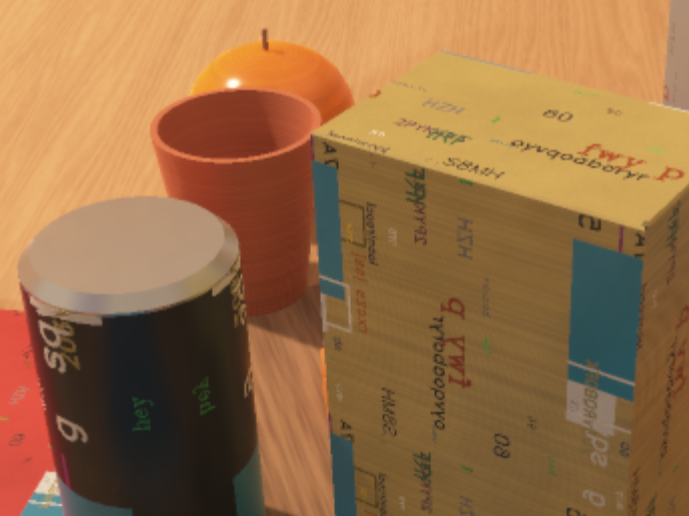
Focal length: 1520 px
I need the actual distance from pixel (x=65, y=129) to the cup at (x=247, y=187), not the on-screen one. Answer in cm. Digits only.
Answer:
23.6
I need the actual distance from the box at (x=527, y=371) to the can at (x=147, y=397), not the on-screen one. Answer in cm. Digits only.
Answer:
12.0
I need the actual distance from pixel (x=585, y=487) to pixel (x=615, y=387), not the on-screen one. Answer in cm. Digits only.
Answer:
3.6
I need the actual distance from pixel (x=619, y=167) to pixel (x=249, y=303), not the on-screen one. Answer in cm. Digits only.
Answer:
28.8
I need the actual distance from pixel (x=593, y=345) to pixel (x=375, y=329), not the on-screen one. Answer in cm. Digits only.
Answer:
7.0
